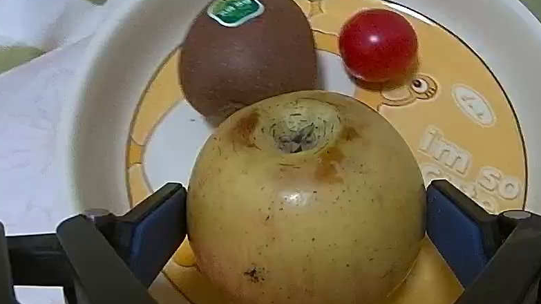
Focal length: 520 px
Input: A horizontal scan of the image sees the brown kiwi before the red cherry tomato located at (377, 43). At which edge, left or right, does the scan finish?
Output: right
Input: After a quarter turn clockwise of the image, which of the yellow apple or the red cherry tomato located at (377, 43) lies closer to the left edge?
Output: the yellow apple
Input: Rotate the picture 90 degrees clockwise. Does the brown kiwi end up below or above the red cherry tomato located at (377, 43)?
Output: above
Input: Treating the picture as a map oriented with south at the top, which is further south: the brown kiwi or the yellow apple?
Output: the brown kiwi
